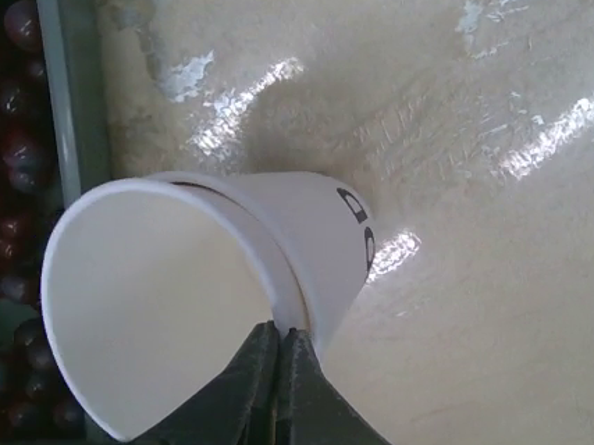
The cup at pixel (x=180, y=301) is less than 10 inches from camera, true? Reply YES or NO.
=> YES
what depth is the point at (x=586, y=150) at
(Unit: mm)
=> The camera is 248 millimeters from the point at (x=586, y=150).
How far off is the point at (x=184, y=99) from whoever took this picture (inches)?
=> Looks like 10.7 inches.
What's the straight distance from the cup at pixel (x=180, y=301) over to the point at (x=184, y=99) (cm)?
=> Approximately 10.8 centimeters.
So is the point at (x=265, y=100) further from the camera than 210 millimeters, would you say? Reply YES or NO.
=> YES
